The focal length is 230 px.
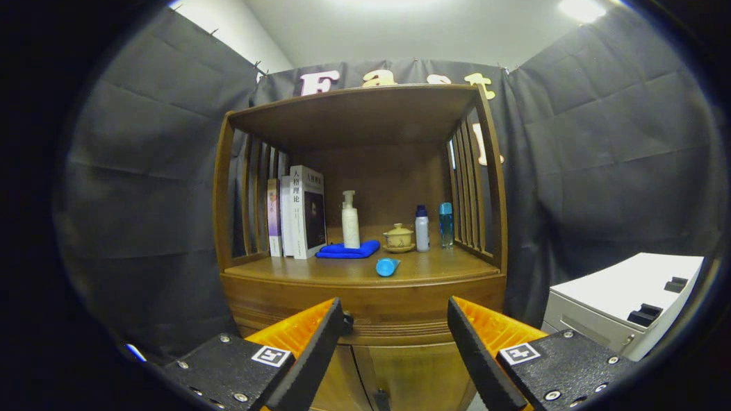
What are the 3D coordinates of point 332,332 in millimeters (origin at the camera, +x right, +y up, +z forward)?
(-23, -89, 119)

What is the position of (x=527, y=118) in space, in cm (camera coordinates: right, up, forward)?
(95.3, 61.5, 102.1)

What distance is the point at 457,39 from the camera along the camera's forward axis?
1.661m

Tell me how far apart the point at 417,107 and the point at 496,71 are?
4.700 ft

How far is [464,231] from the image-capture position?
0.543 m

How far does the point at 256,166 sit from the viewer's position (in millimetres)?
540

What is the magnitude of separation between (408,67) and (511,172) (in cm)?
105.1

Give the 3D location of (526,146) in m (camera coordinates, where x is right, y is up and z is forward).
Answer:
(0.939, 0.407, 1.061)

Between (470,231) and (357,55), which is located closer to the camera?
(470,231)

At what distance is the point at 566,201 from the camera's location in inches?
30.55

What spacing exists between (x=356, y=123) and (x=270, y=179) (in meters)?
0.287

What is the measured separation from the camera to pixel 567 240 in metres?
0.765

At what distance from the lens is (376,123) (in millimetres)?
521

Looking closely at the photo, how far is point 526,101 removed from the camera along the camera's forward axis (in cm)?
99.8

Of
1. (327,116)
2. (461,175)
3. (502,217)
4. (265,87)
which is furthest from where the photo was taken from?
(265,87)

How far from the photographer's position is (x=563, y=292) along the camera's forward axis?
1.145 ft

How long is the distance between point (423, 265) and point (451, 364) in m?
0.239

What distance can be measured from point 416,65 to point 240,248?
166.7 cm

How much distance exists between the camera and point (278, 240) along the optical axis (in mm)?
577

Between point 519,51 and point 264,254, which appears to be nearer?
point 264,254

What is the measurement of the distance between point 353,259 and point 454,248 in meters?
0.267

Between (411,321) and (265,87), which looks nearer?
(411,321)

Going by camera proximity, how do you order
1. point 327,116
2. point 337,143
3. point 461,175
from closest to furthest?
point 327,116
point 461,175
point 337,143
